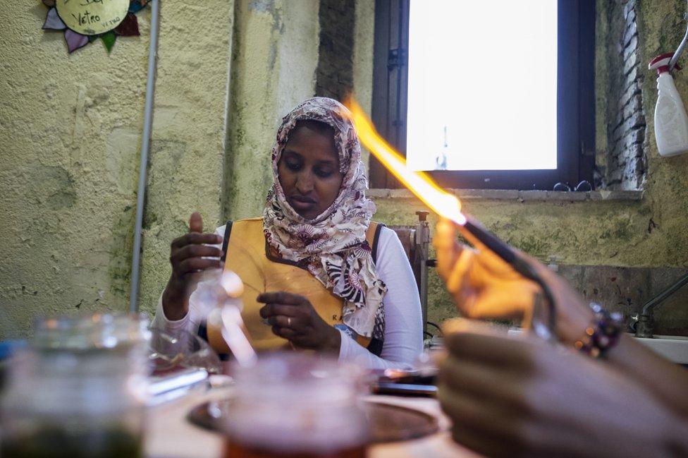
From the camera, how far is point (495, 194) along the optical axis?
10.0 feet

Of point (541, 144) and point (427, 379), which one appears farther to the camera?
point (541, 144)

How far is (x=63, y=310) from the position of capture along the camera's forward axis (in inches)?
111

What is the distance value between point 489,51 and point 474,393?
3.21 meters

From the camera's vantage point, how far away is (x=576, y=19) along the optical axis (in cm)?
334

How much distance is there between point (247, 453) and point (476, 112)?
330 centimetres

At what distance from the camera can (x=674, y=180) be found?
2.83 meters

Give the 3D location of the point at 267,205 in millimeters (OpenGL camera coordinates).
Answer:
(-318, 100, -2225)

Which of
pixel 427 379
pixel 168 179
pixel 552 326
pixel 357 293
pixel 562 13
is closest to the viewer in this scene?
pixel 552 326

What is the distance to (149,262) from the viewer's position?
279 cm

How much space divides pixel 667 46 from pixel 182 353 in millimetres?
2960

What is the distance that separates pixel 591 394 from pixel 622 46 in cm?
321

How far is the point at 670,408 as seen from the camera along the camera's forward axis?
0.66 meters

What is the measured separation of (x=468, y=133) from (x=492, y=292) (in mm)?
2757

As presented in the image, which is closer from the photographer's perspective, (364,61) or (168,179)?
(168,179)

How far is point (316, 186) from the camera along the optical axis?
209 centimetres

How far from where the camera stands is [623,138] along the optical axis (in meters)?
3.11

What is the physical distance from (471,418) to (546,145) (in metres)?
3.09

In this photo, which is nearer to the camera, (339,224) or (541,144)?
(339,224)

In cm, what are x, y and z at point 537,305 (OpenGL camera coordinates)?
(23, -9, -65)

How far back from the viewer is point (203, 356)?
109 centimetres

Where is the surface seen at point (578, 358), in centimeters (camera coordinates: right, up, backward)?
(25, -14, -56)

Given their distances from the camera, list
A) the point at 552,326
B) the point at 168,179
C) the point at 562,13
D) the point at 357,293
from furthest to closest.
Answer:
the point at 562,13 > the point at 168,179 > the point at 357,293 > the point at 552,326
